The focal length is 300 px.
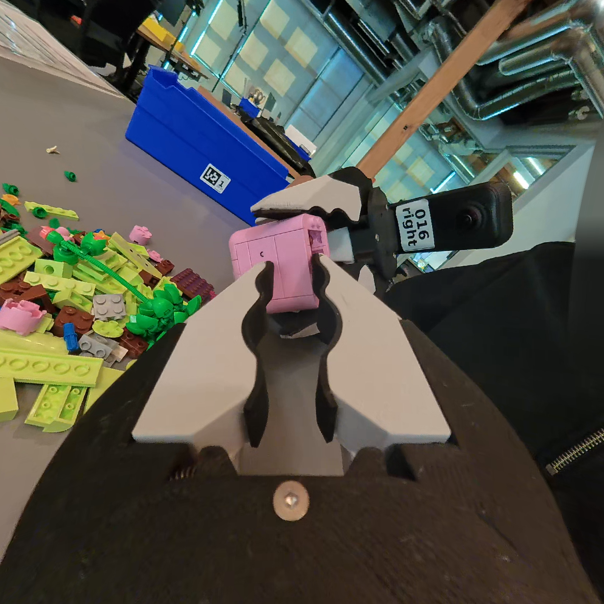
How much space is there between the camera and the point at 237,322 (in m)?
0.094

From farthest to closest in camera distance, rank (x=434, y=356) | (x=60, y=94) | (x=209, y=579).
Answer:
(x=60, y=94) → (x=434, y=356) → (x=209, y=579)

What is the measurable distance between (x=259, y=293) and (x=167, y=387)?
4.5 cm

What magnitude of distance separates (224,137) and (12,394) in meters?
0.428

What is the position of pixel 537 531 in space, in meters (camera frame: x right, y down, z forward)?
(0.039, 0.038, 0.052)

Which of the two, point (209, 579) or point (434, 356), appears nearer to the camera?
point (209, 579)

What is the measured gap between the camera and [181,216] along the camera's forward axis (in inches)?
14.78

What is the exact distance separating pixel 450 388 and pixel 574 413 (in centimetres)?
22.7

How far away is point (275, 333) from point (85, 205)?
8.23 inches

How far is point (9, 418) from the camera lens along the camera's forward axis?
0.404ft

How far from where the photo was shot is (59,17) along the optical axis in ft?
5.248

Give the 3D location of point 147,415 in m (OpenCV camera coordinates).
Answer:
(-0.034, 0.025, 0.067)

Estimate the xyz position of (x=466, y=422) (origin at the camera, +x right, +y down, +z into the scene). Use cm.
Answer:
(3.6, 2.6, 6.8)

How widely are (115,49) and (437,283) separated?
2.529 meters

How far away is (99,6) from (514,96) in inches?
137.94

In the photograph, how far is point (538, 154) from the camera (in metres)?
3.082

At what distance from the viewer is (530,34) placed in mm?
2136

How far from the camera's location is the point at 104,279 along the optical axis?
0.189 metres

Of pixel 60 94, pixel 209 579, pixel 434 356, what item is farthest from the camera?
pixel 60 94

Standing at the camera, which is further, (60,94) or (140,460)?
(60,94)

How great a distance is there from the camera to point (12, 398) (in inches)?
4.87

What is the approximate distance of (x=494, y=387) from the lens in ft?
0.891

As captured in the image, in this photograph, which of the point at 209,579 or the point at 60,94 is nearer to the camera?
the point at 209,579
